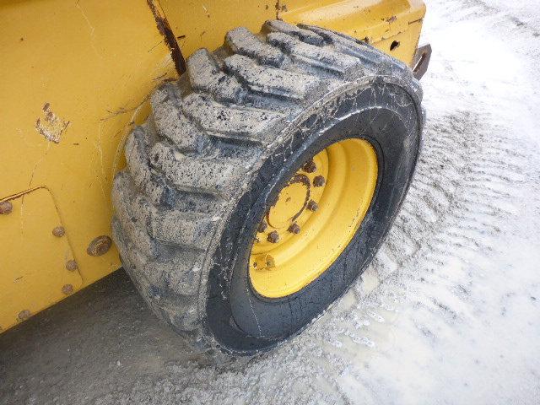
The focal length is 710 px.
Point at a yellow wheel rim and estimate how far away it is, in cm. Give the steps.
Location: (313, 218)
Endpoints: (259, 293), (369, 143)
Size in pixels = √((369 - 259)² + (293 - 143)²) = 186 px
True size ≈ 49.5 cm
Depth = focal length × true size / size in pixels = 710 × 49.5 / 186 = 189.0 cm
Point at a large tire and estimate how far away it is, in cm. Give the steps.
Location: (246, 170)
Endpoints: (155, 311), (355, 40)
Size in pixels = √((355 - 155)² + (311 - 40)²) = 337 px
True size ≈ 70.1 cm
Depth = focal length × true size / size in pixels = 710 × 70.1 / 337 = 147.7 cm
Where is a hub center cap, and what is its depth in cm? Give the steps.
Location: (289, 202)
Endpoints: (273, 227), (306, 176)
Size in pixels = √((306 - 273)² + (227 - 176)²) = 61 px
True size ≈ 15.6 cm
Depth = focal length × true size / size in pixels = 710 × 15.6 / 61 = 181.6 cm
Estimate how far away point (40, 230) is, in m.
1.489
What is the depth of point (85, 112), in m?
1.459
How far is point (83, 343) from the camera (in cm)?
198.9
